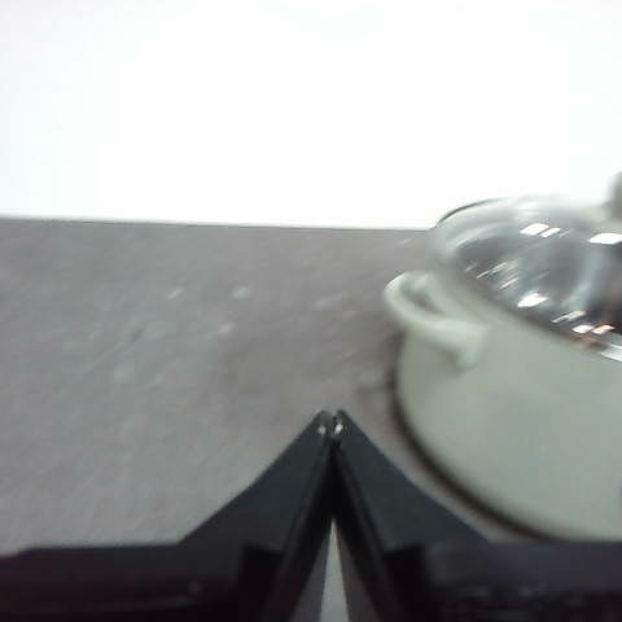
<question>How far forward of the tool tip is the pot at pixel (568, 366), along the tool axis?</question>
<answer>149 millimetres</answer>
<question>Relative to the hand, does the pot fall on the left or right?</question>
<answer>Right</answer>
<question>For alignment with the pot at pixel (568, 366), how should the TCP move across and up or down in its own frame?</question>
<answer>117 millimetres right / 56 millimetres down</answer>
